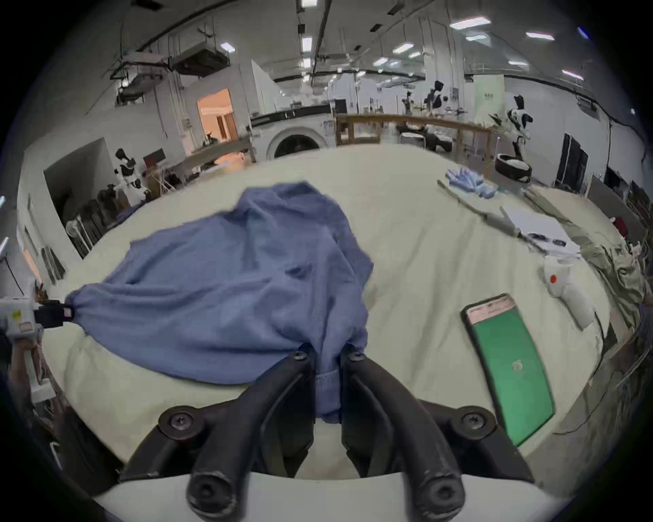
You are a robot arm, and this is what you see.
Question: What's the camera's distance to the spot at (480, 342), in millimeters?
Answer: 135mm

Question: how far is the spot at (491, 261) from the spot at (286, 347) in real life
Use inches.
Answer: 11.2in

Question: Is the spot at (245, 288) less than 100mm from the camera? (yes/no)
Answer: no

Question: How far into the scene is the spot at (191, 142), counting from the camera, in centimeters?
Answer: 429.3cm

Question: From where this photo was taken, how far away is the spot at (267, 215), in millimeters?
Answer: 295mm

